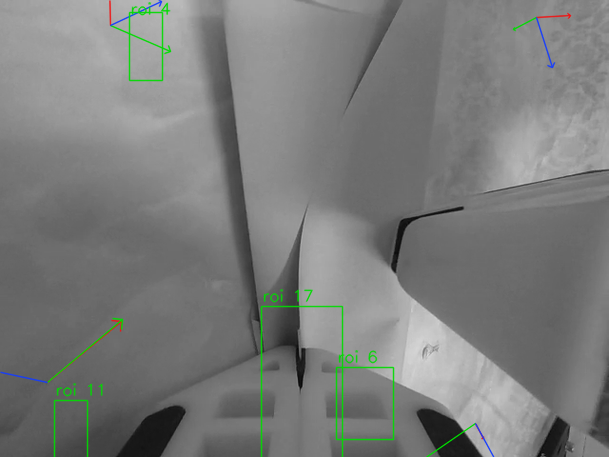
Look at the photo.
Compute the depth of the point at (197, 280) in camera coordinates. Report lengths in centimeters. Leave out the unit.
7.5
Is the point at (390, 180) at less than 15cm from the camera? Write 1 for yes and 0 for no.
1
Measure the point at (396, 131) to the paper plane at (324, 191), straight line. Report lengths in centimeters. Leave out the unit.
3.5
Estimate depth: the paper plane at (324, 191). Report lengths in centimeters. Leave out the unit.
9.3
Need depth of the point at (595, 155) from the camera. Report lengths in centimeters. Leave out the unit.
32.8
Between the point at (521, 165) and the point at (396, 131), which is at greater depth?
point at (521, 165)
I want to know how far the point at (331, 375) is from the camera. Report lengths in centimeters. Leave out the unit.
7.6
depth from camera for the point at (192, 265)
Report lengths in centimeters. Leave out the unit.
7.3
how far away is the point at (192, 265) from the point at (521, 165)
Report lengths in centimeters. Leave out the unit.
19.2
